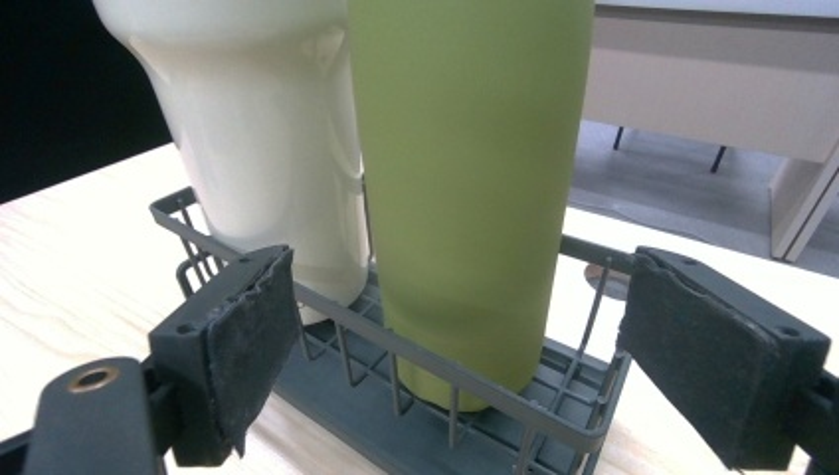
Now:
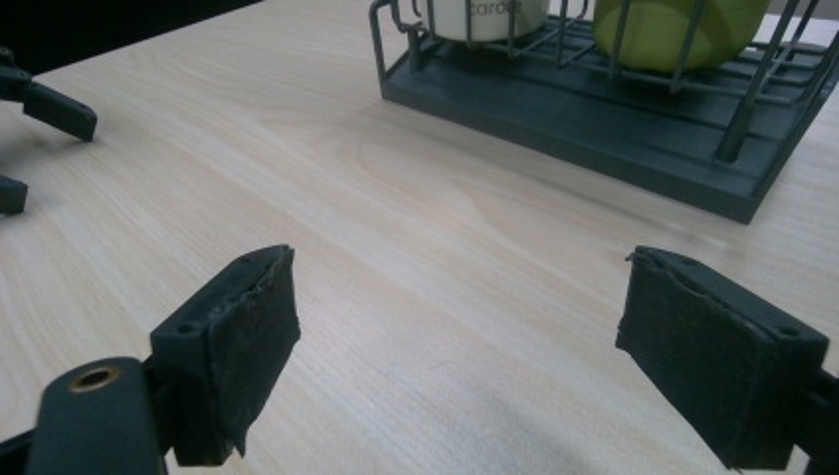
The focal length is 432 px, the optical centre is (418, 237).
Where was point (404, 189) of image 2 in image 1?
out of view
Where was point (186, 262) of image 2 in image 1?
out of view
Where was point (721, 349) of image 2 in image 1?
on the gripper
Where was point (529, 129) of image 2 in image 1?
[337, 427]
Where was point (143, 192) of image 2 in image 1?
out of view
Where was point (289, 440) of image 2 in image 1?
out of view
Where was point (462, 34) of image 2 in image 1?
hidden
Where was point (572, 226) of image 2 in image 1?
out of view
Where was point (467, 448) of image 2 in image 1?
out of view
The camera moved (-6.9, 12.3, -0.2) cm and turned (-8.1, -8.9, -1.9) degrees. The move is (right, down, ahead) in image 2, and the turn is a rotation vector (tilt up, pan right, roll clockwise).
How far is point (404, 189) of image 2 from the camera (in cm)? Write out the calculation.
Same point in image 1: out of view, so can't triangulate
Depth ≈ 22.7 cm
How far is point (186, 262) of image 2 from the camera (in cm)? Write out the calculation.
Same point in image 1: out of view, so can't triangulate
Depth ≈ 20.3 cm
